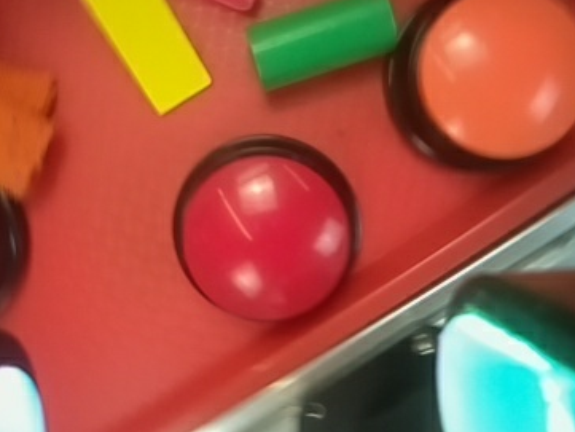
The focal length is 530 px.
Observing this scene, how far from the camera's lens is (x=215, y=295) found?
22.8 centimetres

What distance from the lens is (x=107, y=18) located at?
22.5 centimetres

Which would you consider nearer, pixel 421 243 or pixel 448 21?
pixel 448 21

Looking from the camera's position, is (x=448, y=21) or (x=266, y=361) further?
(x=266, y=361)

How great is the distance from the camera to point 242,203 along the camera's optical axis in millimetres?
220

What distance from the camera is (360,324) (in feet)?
0.826

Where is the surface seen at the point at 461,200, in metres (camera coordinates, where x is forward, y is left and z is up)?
(0.255, -0.082, 0.007)

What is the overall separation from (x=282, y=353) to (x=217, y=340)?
3.4 centimetres

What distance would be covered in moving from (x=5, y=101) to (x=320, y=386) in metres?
0.200

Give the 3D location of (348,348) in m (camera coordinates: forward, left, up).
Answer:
(0.254, -0.028, -0.062)

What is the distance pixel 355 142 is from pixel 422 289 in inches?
2.94

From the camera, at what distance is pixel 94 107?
249 millimetres

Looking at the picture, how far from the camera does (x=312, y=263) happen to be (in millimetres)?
226

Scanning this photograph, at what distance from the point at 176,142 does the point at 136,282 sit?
7.3 cm

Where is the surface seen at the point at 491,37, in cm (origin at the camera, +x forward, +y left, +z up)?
(21.4, -8.4, 7.3)

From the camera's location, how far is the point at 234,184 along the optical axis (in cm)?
22.0

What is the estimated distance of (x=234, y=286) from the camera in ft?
0.741

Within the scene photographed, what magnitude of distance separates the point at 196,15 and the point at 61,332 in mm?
173

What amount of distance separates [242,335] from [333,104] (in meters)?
0.121

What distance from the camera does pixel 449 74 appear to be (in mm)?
216

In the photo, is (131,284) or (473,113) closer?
(473,113)
